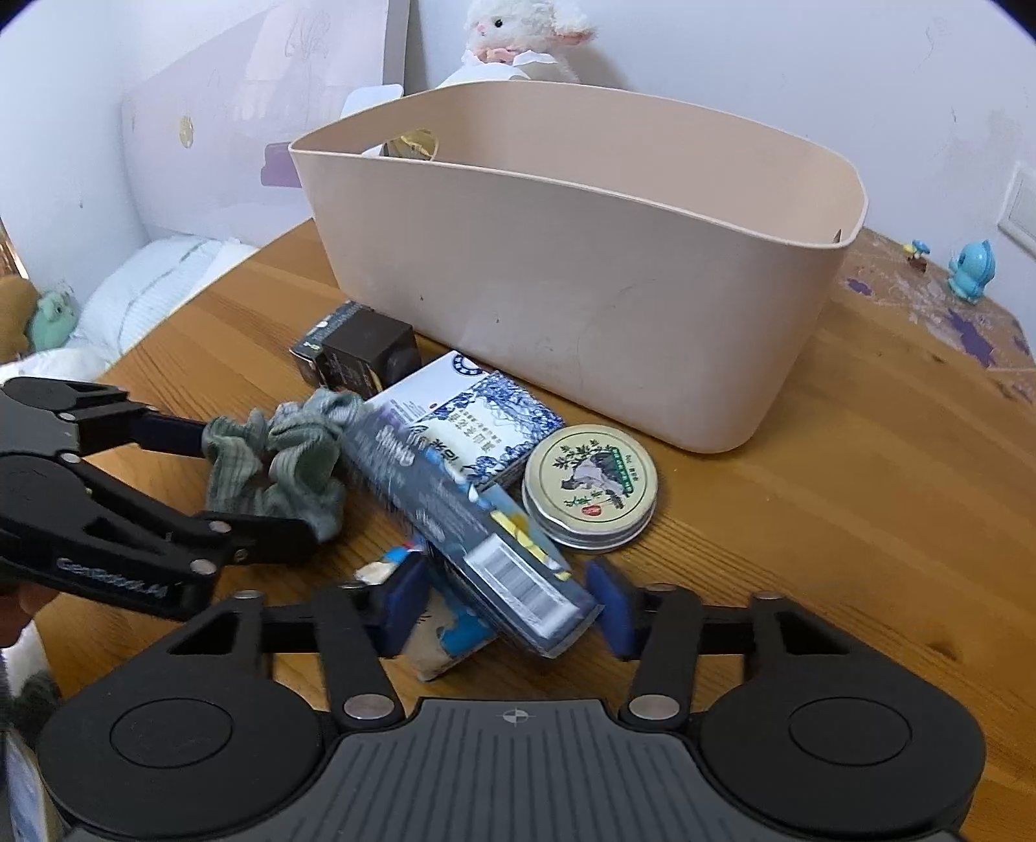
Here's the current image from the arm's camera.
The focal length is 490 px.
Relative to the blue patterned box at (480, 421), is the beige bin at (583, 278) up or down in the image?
up
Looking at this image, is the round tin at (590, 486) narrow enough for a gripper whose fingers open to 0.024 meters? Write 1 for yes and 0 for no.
0
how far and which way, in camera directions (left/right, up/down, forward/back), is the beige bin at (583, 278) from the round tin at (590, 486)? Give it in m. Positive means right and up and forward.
-0.005, 0.075, -0.023
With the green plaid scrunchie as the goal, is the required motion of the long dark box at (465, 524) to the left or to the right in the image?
left
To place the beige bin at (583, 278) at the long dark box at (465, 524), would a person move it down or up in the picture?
down
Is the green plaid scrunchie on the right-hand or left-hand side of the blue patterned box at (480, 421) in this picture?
left
